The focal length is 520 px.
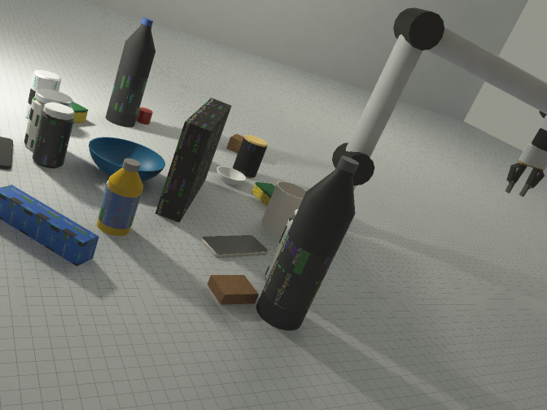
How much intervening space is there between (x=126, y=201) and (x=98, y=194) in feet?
0.583

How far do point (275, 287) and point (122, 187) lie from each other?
1.077 ft

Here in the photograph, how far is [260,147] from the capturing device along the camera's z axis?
1.483m

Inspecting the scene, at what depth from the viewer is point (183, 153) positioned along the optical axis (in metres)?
1.047

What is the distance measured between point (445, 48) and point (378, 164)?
3.435 ft

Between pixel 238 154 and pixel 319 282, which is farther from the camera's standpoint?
pixel 238 154

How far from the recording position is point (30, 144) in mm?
1143

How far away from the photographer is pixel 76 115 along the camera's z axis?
138.6 centimetres

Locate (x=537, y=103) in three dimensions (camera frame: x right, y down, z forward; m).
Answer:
(0.714, -0.274, 1.414)

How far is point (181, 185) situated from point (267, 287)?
0.314 m

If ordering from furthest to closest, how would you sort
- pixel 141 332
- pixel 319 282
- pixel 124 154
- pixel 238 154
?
pixel 238 154 → pixel 124 154 → pixel 319 282 → pixel 141 332

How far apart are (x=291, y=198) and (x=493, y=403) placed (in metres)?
0.578

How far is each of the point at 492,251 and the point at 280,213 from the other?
92.3cm

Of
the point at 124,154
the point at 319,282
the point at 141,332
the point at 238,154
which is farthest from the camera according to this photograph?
the point at 238,154

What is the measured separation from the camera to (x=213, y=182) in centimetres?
138.7

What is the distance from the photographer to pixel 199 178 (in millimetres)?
1166

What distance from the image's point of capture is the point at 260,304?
0.908m

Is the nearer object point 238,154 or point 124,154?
point 124,154

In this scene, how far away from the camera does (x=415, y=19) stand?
4.049 feet

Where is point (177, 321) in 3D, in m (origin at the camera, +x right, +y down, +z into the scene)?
(-0.150, 0.183, 0.804)

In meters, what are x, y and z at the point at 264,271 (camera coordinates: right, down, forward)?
(-0.019, 0.136, 1.053)

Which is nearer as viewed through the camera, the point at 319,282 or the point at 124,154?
the point at 319,282

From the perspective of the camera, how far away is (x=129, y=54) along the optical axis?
1.439 metres
